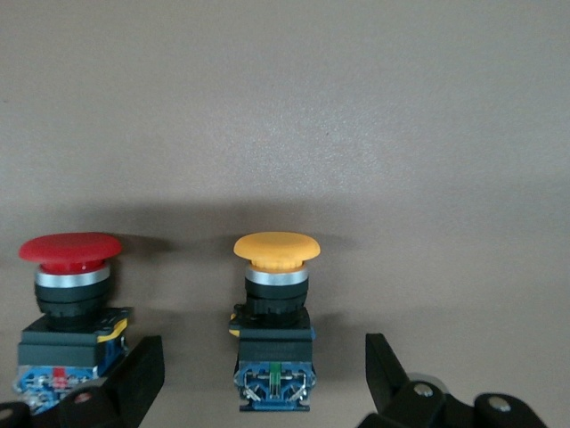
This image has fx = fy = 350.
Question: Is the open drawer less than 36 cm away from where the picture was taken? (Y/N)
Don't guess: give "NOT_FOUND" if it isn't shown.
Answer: NOT_FOUND

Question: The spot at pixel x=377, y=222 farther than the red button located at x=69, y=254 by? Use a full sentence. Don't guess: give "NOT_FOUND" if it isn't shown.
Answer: Measured from the camera, the spot at pixel x=377, y=222 sits behind the red button located at x=69, y=254 by 3.3 cm.

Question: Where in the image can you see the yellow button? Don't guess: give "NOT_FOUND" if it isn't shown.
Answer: x=276, y=250

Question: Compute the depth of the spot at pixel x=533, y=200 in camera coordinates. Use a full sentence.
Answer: The estimated depth of the spot at pixel x=533, y=200 from the camera is 18.1 cm.

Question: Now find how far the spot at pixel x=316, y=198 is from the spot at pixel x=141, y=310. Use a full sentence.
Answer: The segment joining the spot at pixel x=141, y=310 and the spot at pixel x=316, y=198 has a length of 10.6 cm.

